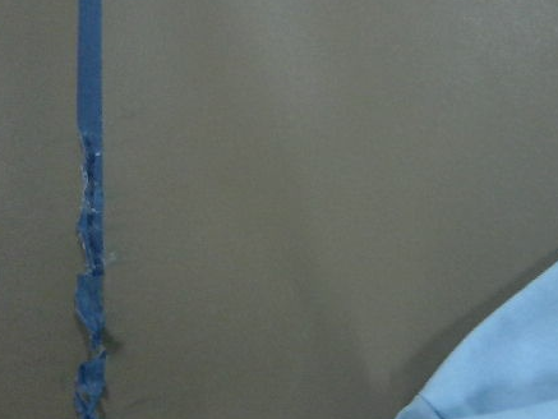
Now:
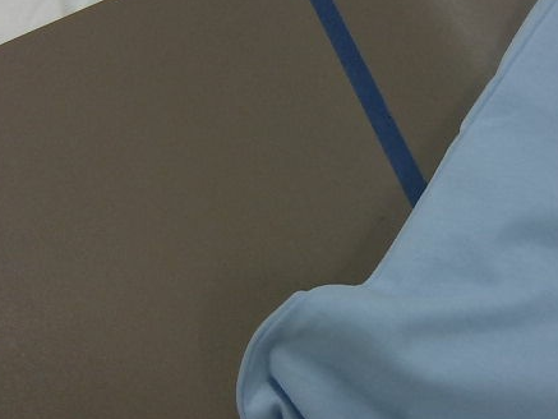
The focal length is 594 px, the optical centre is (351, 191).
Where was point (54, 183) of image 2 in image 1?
out of view
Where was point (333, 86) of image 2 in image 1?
out of view
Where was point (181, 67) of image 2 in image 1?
out of view
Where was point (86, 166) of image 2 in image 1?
out of view
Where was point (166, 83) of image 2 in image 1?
out of view
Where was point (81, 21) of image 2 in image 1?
out of view
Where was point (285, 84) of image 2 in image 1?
out of view
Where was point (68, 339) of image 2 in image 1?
out of view
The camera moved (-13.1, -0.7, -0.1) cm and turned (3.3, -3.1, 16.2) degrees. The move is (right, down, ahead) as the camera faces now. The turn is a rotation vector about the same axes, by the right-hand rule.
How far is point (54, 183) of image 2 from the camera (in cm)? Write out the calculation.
Match in image 1: out of view, so can't triangulate
Depth by eye ≈ 28.5 cm
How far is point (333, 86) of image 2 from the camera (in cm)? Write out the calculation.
Match in image 1: out of view, so can't triangulate
Depth by eye ≈ 28.2 cm
